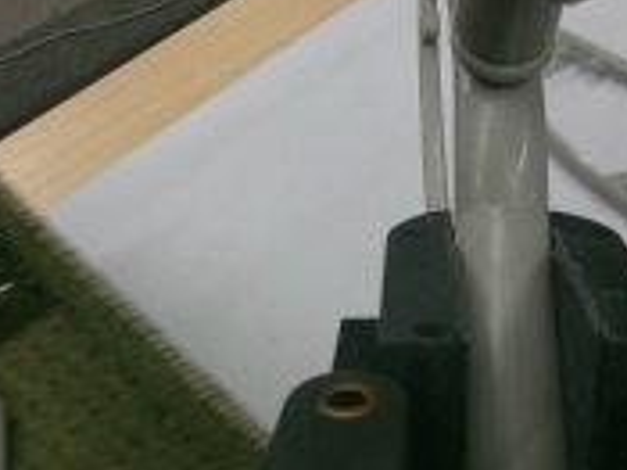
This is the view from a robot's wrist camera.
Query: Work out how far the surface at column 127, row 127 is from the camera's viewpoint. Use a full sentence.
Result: The surface at column 127, row 127 appears at a camera distance of 52.9 centimeters.
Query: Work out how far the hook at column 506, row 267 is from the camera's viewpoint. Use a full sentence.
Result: The hook at column 506, row 267 appears at a camera distance of 9.9 centimeters.
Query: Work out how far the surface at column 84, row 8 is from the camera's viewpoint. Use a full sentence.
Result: The surface at column 84, row 8 appears at a camera distance of 173.8 centimeters.
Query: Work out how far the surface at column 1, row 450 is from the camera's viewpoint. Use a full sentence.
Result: The surface at column 1, row 450 appears at a camera distance of 37.0 centimeters.
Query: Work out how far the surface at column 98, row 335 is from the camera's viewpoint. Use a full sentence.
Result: The surface at column 98, row 335 appears at a camera distance of 36.9 centimeters.
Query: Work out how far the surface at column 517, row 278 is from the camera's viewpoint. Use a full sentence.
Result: The surface at column 517, row 278 appears at a camera distance of 9.7 centimeters.
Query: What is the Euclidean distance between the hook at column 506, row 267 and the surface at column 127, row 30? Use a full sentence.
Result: The hook at column 506, row 267 and the surface at column 127, row 30 sit about 167.9 centimeters from each other.
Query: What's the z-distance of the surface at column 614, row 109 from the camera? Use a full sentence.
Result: The camera is separated from the surface at column 614, row 109 by 45.2 centimeters.
